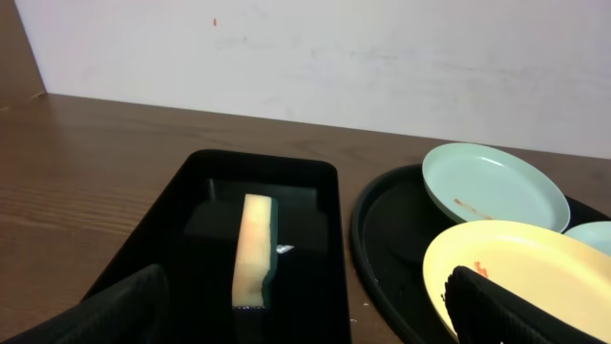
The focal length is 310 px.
1. Distance from camera: which is greater, the yellow plate located at 516,268 or point 209,75?
Point 209,75.
2. Which is further into the scene, point 418,196 or point 437,283?
Point 418,196.
3. Estimate the true distance between the yellow plate located at 516,268 and point 591,151. Give it in millimetres. Spell it out.
Four hundred seventy-three millimetres.
